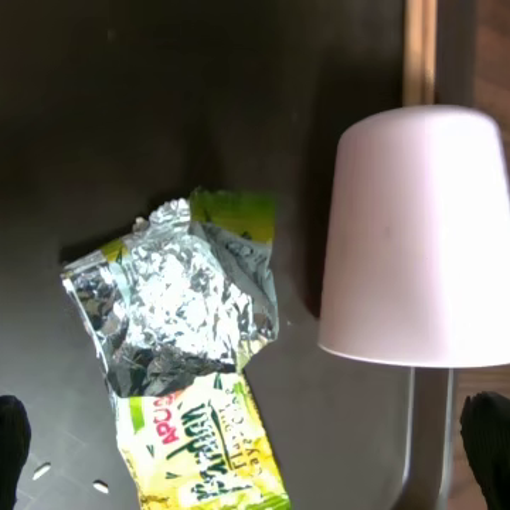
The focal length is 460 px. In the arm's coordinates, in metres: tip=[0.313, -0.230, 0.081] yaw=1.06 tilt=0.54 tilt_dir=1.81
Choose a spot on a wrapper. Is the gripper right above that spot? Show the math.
Wrapper: at (173, 289)
Spot straight below the gripper: (162, 334)
Offset right in the image ~ 0.003 m
Offset up in the image ~ 0.015 m
Image right, in the arm's axes = (cos(yaw), sin(yaw)) = (cos(1.06), sin(1.06)) = (0.489, 0.872)
Image up, in the arm's axes = (-sin(yaw), cos(yaw)) = (-0.872, 0.489)
Move = offset right * image right + offset up * image up = 0.003 * (0.489, 0.872) + 0.015 * (-0.872, 0.489) = (-0.012, 0.010) m
Goal = tip + move = (0.313, -0.230) + (-0.012, 0.010) = (0.301, -0.220) m
Length of the move = sqrt((-0.012)**2 + 0.010**2) = 0.016 m
Lined up (within 0.02 m)? 0.016 < 0.02, so yes
